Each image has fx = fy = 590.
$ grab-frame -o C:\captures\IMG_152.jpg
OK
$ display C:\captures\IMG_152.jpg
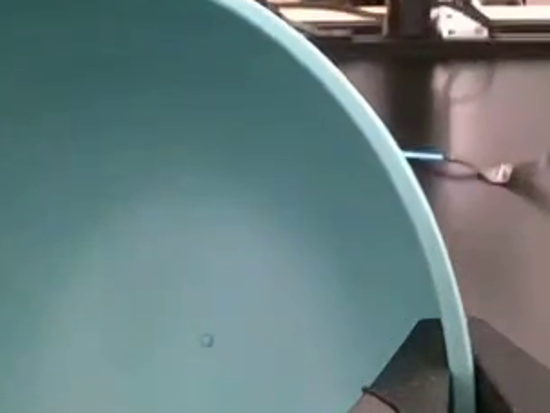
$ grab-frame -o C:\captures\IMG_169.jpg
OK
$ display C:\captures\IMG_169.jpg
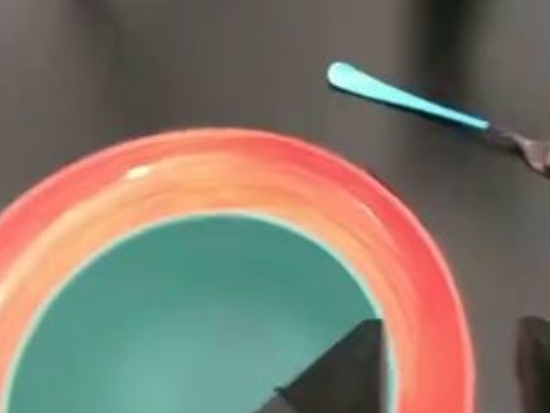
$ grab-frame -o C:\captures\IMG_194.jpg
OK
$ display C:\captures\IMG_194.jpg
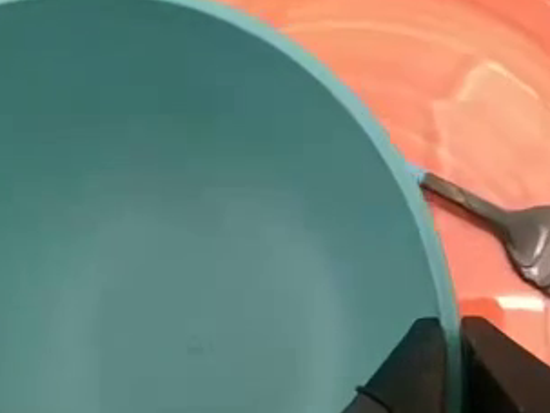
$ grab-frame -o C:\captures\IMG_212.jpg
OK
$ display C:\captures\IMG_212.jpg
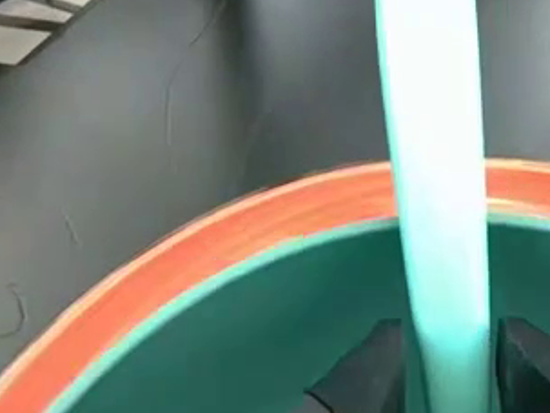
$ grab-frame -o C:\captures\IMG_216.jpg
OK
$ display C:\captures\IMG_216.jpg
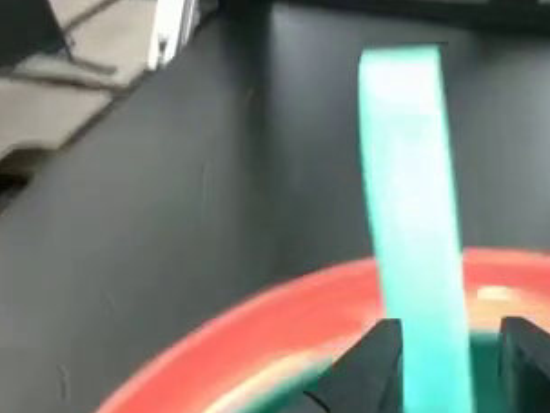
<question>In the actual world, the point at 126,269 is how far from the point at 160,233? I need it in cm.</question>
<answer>around 2.4 centimetres</answer>
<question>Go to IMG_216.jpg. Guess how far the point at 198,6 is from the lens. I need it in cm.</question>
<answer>around 45.0 centimetres</answer>
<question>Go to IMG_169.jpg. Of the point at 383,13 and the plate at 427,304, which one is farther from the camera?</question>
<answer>the point at 383,13</answer>
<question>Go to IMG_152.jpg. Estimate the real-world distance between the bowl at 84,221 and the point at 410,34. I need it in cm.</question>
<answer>around 53.3 centimetres</answer>
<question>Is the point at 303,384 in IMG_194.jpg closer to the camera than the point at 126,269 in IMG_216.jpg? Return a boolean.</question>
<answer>true</answer>
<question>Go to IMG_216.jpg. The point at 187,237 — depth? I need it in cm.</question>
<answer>around 27.9 centimetres</answer>
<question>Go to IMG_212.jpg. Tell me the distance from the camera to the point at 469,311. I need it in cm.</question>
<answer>around 9.2 centimetres</answer>
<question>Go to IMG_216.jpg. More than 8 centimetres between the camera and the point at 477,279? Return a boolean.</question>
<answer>true</answer>
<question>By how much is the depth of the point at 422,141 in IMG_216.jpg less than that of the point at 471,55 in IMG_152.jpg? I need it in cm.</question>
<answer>49.9 centimetres</answer>
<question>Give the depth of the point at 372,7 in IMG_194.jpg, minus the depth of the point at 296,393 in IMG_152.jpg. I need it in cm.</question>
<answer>4.5 centimetres</answer>
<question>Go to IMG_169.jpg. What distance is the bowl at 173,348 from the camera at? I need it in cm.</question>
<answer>around 28.1 centimetres</answer>
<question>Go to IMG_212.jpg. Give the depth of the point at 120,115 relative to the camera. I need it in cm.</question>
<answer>around 28.8 centimetres</answer>
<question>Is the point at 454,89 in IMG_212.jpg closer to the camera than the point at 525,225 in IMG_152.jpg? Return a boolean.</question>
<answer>true</answer>
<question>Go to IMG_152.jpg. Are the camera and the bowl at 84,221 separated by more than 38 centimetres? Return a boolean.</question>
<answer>false</answer>
